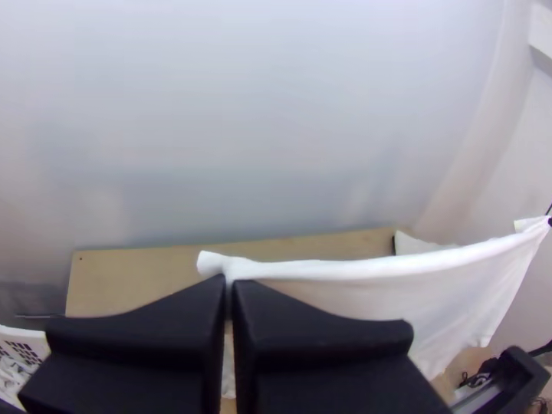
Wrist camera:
(1) How far does the camera sit from the spot at pixel (47, 28)?
(A) 24.0 cm
(B) 13.4 cm
Solution: (A)
(2) I need the actual distance from the spot at pixel (267, 35) to the spot at pixel (150, 152), not the on-screen one.
(A) 33.4 cm
(B) 67.4 cm
Solution: (A)
(3) From this vantage point, how far off is the spot at pixel (90, 79)?
(A) 59.5 cm
(B) 34.2 cm
(C) 103.6 cm
(D) 19.6 cm
Solution: (B)
(4) Find the distance between the spot at pixel (32, 82) and the camera.
(A) 28.2 cm
(B) 2.8 cm
(C) 13.0 cm
(D) 6.0 cm
Solution: (A)
(5) From this vantage point, how far off is the spot at pixel (257, 104)?
(A) 16.6 cm
(B) 9.4 cm
(C) 51.8 cm
(D) 29.4 cm
Solution: (C)
(6) Is it more than 40 cm from the camera to the spot at pixel (150, 152)?
(A) No
(B) Yes
Solution: (B)
